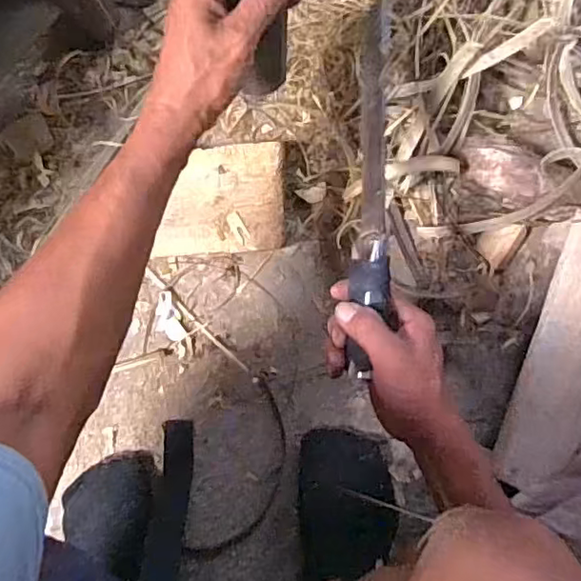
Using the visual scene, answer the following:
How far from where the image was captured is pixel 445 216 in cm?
68.2

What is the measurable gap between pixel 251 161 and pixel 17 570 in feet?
1.459

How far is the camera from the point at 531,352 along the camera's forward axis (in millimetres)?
583

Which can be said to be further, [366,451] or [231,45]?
[366,451]

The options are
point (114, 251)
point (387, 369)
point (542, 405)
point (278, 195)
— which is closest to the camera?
point (114, 251)

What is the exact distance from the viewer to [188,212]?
623 mm

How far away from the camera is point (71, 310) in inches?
14.29

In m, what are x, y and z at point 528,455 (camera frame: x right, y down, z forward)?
(0.221, 0.154, 0.562)

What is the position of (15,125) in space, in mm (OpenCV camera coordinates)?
(-303, -182, 656)

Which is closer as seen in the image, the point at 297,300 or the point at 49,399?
the point at 49,399

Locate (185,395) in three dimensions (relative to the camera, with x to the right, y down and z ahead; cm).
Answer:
(-11.6, 11.6, 66.3)

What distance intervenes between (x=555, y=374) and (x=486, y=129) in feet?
0.863

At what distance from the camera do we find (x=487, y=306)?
658 millimetres

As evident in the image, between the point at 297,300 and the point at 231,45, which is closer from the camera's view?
the point at 231,45

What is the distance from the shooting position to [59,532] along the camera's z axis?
651 millimetres

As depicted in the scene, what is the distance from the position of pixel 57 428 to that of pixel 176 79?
237mm

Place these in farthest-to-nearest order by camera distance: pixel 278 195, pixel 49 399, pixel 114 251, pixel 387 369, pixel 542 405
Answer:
pixel 278 195 > pixel 542 405 > pixel 387 369 > pixel 114 251 > pixel 49 399

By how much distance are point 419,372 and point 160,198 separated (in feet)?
0.765

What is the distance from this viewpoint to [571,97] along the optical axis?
25.35 inches

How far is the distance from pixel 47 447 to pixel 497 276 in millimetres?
497

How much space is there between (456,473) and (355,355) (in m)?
0.116

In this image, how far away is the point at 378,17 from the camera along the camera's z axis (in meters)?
0.521

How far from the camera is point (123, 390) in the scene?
66.0 centimetres
